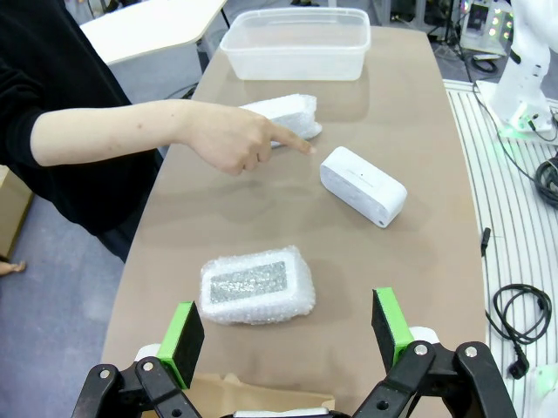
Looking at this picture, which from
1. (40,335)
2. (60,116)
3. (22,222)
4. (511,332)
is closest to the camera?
(60,116)

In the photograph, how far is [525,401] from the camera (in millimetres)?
400

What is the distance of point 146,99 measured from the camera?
2146mm

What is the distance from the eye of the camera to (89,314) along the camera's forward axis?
1.475 metres

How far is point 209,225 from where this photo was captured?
0.530 m

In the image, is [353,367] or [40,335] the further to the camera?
[40,335]

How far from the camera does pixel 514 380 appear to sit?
423 mm

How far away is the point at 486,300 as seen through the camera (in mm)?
519

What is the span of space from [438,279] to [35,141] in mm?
651

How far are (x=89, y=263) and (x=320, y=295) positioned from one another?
1.693 meters

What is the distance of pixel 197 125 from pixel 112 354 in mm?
389

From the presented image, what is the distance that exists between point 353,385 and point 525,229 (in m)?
0.535

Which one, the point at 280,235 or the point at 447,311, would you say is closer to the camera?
the point at 447,311

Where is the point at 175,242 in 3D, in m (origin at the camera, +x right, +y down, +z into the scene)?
(-0.183, 0.049, 0.523)

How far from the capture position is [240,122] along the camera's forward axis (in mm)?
379

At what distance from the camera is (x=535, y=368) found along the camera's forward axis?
0.422m

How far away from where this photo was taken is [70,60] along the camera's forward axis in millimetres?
462

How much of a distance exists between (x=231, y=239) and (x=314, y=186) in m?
0.165

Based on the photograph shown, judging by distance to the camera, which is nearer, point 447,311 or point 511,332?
point 447,311

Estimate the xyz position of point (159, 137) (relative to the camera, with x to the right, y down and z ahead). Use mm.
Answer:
(-155, -98, 375)

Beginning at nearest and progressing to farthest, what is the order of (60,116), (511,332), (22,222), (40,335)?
(60,116) < (511,332) < (40,335) < (22,222)

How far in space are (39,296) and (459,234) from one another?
7.278 feet

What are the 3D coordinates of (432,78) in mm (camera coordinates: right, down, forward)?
(357, -321, 644)
